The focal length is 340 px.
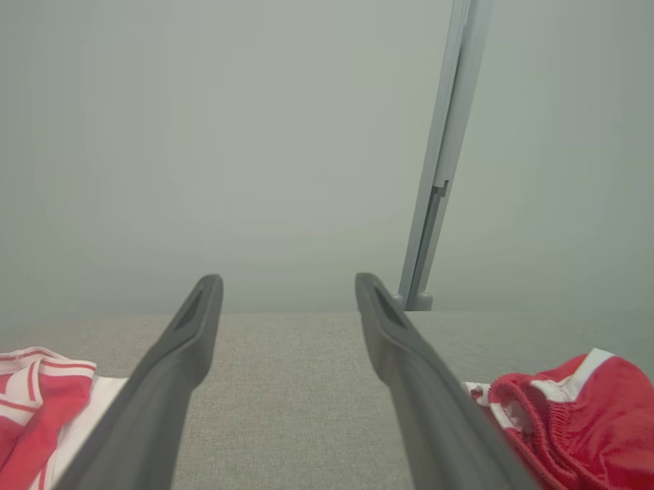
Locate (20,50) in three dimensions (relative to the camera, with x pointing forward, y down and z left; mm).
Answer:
(444, -298, 464)

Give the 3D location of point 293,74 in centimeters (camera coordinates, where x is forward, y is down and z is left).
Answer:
(55.9, -28.8, 5.5)

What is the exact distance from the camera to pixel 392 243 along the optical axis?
72.5 centimetres

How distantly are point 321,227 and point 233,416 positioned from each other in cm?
44.4

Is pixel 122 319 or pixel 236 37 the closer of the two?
pixel 122 319

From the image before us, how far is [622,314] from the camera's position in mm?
534

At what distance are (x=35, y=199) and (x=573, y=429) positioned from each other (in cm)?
77.0

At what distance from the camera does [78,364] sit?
277mm

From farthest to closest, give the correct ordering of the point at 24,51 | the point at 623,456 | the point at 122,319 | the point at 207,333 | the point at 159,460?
the point at 24,51 → the point at 122,319 → the point at 623,456 → the point at 207,333 → the point at 159,460

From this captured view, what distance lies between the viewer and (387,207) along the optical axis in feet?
2.268

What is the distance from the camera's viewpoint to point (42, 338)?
35.6 cm

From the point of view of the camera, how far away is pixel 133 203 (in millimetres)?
577

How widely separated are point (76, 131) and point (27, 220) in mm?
191

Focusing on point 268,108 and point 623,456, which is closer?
point 623,456

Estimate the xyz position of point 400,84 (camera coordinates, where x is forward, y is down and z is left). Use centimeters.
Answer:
(60.5, -28.5, -13.0)

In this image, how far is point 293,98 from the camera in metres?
0.574

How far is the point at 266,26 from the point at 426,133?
0.341 meters

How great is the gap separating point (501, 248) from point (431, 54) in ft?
1.447

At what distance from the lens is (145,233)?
0.601 m

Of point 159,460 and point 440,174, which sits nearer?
point 159,460

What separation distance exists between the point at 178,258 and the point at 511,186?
695mm

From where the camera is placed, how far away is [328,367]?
343mm

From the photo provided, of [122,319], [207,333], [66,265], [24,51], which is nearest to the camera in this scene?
[207,333]
